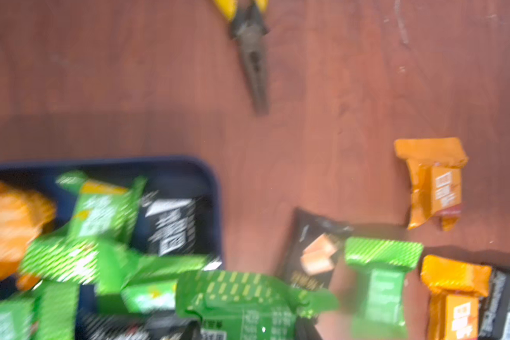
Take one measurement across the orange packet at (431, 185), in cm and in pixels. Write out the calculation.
Physical span ≈ 7.2 cm
Opposite edges: (430, 139), (433, 215)
Span in pixels = √((433 − 430)² + (215 − 139)²) = 76 px
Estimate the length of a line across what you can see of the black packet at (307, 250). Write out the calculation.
Physical span ≈ 4.4 cm
Opposite edges: (289, 245), (338, 260)
Span in pixels = √((338 − 289)² + (260 − 245)²) = 51 px
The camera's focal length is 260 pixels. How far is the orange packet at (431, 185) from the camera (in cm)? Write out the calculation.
Distance from the camera = focal length × physical span ÷ span in pixels = 260 × 7.2 ÷ 76 = 24.6 cm
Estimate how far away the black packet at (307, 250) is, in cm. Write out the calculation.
Distance from the camera = focal length × physical span ÷ span in pixels = 260 × 4.4 ÷ 51 = 22.4 cm
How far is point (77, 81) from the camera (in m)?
0.21
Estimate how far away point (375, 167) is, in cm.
24.8
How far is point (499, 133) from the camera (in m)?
0.27
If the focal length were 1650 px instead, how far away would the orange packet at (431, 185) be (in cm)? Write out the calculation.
Distance from the camera = focal length × physical span ÷ span in pixels = 1650 × 7.2 ÷ 76 = 156.3 cm
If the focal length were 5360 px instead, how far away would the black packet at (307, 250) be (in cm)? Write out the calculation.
Distance from the camera = focal length × physical span ÷ span in pixels = 5360 × 4.4 ÷ 51 = 462.4 cm
